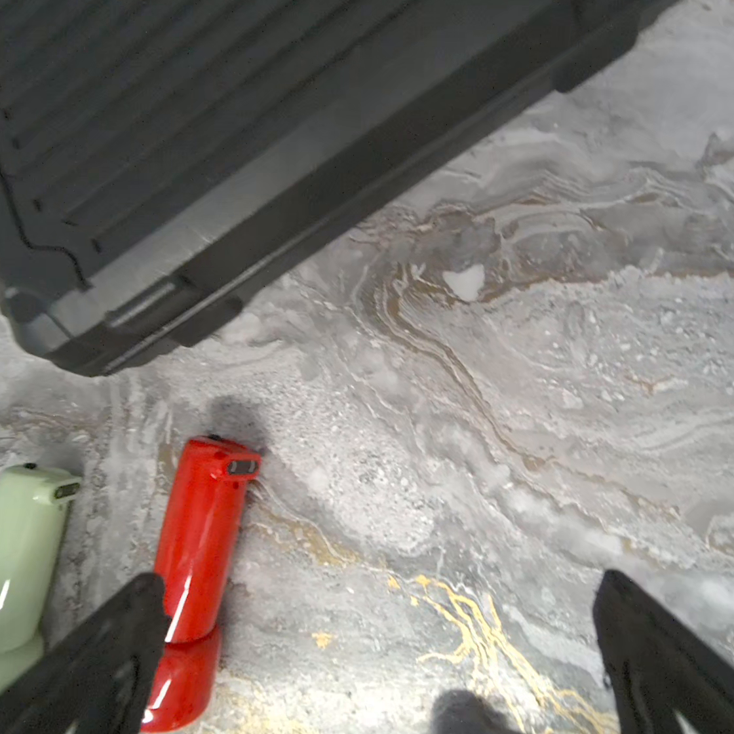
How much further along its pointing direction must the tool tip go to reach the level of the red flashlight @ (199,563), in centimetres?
about 8.4 cm

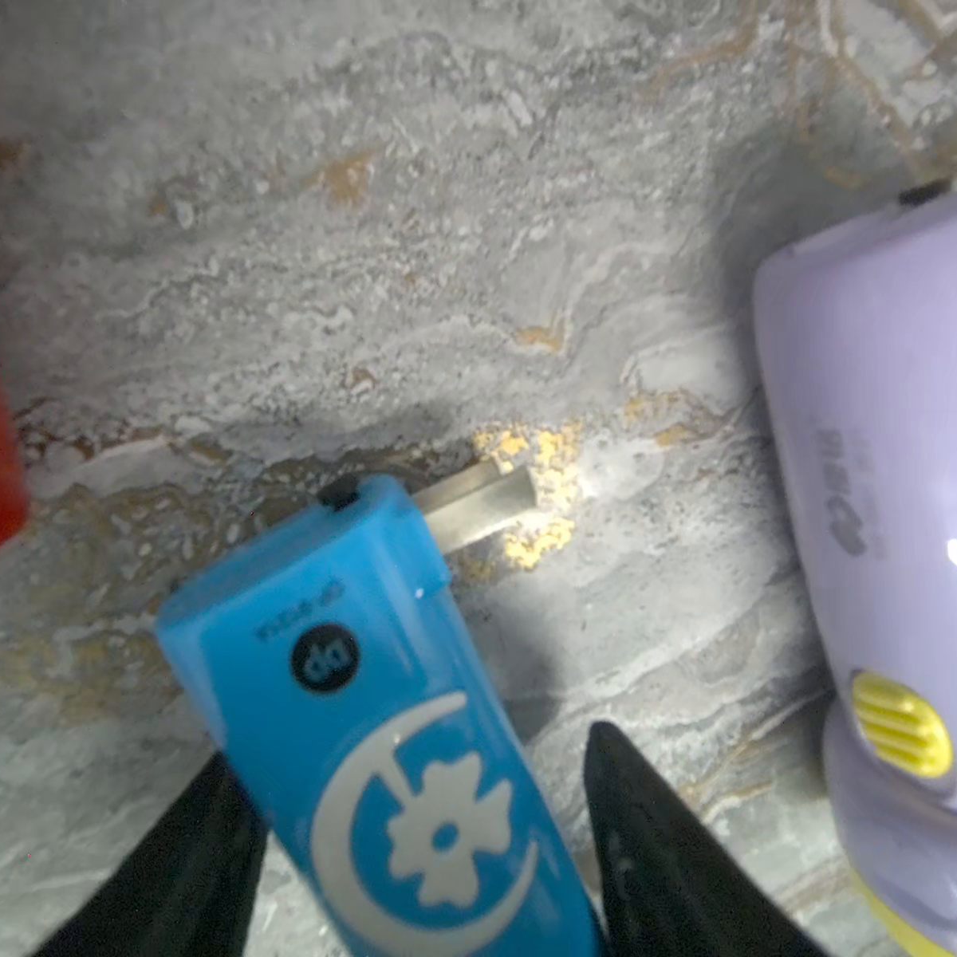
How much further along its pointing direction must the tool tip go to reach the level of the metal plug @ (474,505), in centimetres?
about 1.2 cm

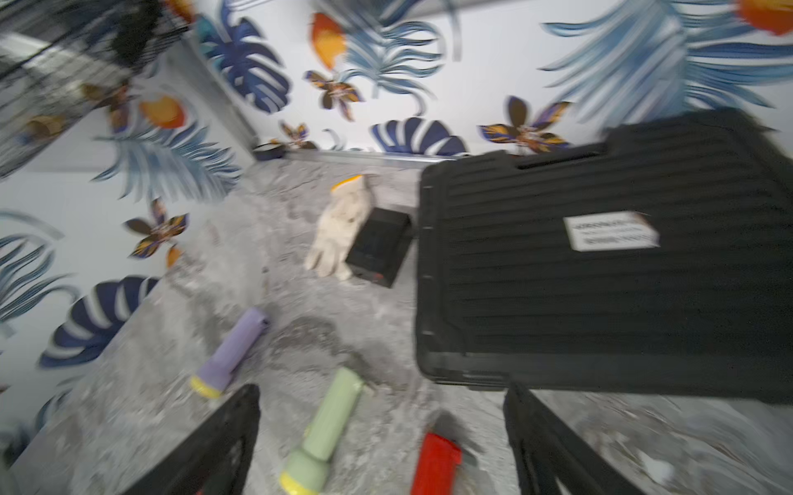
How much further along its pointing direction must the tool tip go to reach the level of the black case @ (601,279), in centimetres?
about 15.5 cm

